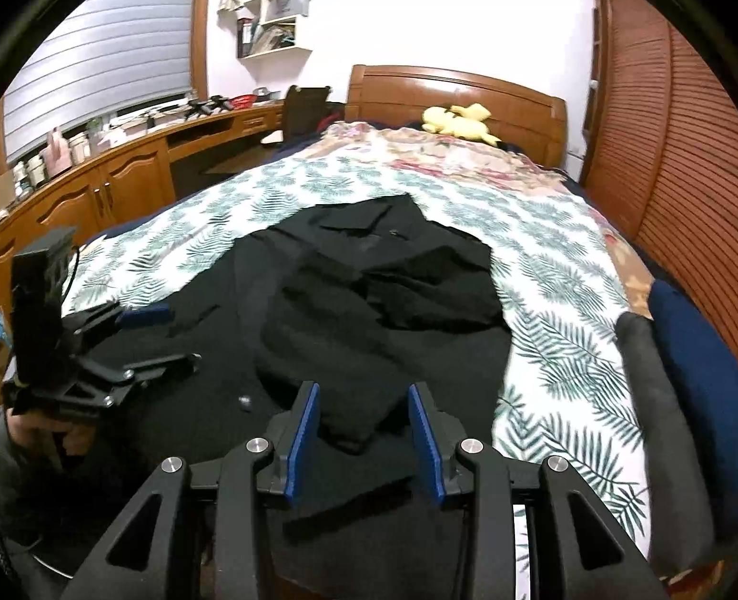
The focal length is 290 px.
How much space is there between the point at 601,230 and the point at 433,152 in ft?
3.003

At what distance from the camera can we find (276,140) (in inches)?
63.95

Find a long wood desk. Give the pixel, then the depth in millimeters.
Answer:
[127, 162], 951 millimeters

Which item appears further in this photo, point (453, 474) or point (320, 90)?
point (320, 90)

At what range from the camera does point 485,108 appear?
1.388m

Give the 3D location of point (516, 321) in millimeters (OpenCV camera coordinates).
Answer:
(190, 26, 364)

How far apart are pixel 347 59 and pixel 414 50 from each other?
0.502 m

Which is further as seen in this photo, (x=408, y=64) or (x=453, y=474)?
(x=408, y=64)

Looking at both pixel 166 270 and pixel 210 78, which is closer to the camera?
pixel 166 270

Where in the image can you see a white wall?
[414,28]

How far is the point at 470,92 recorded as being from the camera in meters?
1.441

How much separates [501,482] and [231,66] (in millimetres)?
3016

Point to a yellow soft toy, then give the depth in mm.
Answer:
(459,121), 1408 mm

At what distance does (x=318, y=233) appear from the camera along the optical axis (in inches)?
20.59

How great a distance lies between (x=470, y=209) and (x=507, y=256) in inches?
9.62

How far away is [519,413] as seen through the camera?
9.80 inches

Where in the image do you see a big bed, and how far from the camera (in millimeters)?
(548, 257), 515 millimeters

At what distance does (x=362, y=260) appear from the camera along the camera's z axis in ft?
1.504

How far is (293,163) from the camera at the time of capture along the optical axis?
3.308 feet

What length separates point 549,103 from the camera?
1.295 m

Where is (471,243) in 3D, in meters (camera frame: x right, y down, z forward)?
(0.179, -0.100, 0.513)
